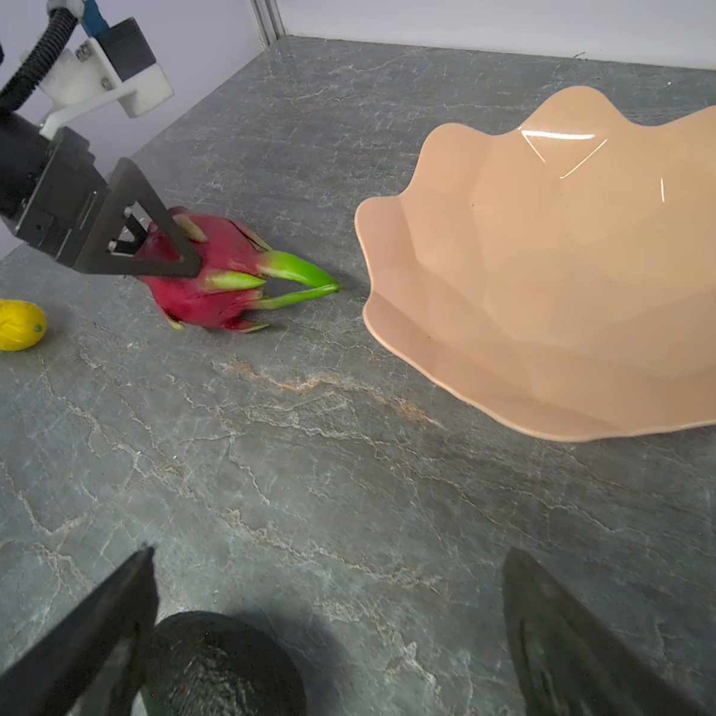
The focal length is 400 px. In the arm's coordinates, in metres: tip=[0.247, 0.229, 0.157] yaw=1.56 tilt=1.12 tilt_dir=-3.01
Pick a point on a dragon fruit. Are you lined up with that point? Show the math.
Dragon fruit: pixel (208, 299)
Where the gripper would land, going straight down: (403, 619)
Gap right in the image ≈ -0.116 m
Gap up in the image ≈ 0.186 m
Image right, in the arm's axes = (cos(yaw), sin(yaw)) = (cos(1.56), sin(1.56)) = (0.011, 1.000)
Image up, in the arm's axes = (-sin(yaw), cos(yaw)) = (-1.000, 0.011)
Move = gap right × image right + gap up × image up = -0.116 × (0.011, 1.000) + 0.186 × (-1.000, 0.011) = (-0.187, -0.114) m
New position = tip + move = (0.247, 0.229) + (-0.187, -0.114) = (0.060, 0.115) m
Length of the move = √((-0.187)² + (-0.114)²) = 0.219 m
Lined up (within 0.02 m)? 0.219 ≥ 0.02, so no
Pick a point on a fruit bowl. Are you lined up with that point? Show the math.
Fruit bowl: pixel (610, 284)
Where the gripper would land, going straight down: (403, 619)
Gap right in the image ≈ 0.158 m
Gap up in the image ≈ 0.172 m
Image right, in the arm's axes = (cos(yaw), sin(yaw)) = (cos(1.56), sin(1.56)) = (0.011, 1.000)
Image up, in the arm's axes = (-sin(yaw), cos(yaw)) = (-1.000, 0.011)
Move = gap right × image right + gap up × image up = 0.158 × (0.011, 1.000) + 0.172 × (-1.000, 0.011) = (-0.170, 0.160) m
New position = tip + move = (0.247, 0.229) + (-0.170, 0.160) = (0.077, 0.389) m
Length of the move = √((-0.170)² + 0.160²) = 0.233 m
Lined up (within 0.02 m)? 0.233 ≥ 0.02, so no
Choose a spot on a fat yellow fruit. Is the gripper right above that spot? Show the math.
Fat yellow fruit: pixel (1, 324)
Where the gripper would land, going straight down: (403, 619)
Gap right in the image ≈ -0.361 m
Gap up in the image ≈ 0.232 m
Image right, in the arm's axes = (cos(yaw), sin(yaw)) = (cos(1.56), sin(1.56)) = (0.011, 1.000)
Image up, in the arm's axes = (-sin(yaw), cos(yaw)) = (-1.000, 0.011)
Move = gap right × image right + gap up × image up = -0.361 × (0.011, 1.000) + 0.232 × (-1.000, 0.011) = (-0.236, -0.358) m
New position = tip + move = (0.247, 0.229) + (-0.236, -0.358) = (0.011, -0.129) m
Length of the move = √((-0.236)² + (-0.358)²) = 0.429 m
Lined up (within 0.02 m)? 0.429 ≥ 0.02, so no
